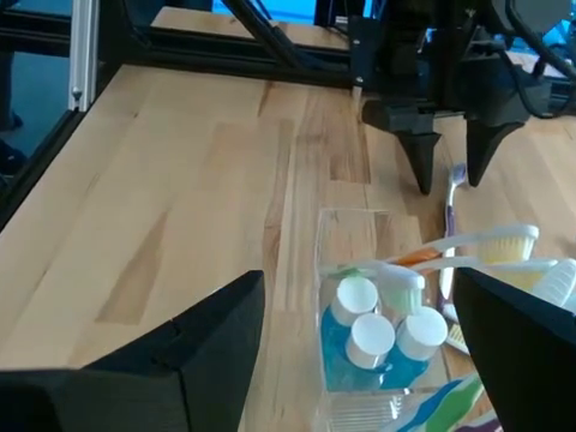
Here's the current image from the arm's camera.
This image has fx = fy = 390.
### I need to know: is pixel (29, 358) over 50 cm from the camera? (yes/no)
no

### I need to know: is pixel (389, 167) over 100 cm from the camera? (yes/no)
no

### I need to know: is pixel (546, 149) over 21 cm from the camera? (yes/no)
yes

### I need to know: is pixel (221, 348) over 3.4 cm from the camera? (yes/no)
yes

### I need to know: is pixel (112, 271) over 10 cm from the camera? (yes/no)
yes

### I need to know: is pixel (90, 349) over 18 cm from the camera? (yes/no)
yes

